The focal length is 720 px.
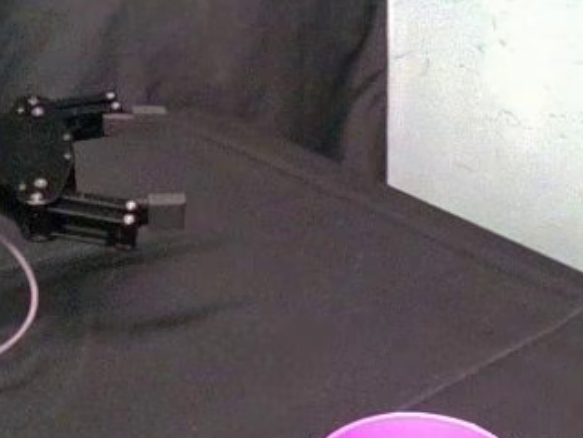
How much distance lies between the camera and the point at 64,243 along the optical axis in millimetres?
544

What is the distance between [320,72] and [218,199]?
39.6 cm

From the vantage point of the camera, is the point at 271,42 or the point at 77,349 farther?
the point at 271,42

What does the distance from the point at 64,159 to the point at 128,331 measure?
0.378 ft

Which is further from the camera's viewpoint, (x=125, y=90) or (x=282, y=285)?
(x=125, y=90)

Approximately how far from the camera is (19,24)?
780mm

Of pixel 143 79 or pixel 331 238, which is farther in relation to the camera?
pixel 143 79

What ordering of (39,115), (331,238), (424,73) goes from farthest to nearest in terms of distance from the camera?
(424,73), (331,238), (39,115)

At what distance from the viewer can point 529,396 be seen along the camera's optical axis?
0.36 meters

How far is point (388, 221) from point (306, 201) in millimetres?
78

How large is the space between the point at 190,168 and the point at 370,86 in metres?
0.41

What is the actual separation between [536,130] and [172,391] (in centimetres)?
60.5

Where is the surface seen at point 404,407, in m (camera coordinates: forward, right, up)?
(0.359, 0.058, -0.097)

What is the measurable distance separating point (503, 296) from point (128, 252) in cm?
26.6

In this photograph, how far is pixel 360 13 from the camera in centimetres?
97.5

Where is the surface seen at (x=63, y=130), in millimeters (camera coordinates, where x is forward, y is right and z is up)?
(389, -117, 45)

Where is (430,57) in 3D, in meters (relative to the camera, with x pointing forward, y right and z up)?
(0.963, 0.185, 0.213)

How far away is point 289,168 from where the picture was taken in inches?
27.32

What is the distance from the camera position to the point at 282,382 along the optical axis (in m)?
0.38

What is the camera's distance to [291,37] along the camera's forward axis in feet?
3.02

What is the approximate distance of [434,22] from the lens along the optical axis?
943 millimetres

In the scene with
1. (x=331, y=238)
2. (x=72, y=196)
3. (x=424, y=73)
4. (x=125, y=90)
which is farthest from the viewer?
(x=424, y=73)

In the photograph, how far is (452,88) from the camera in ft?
3.08
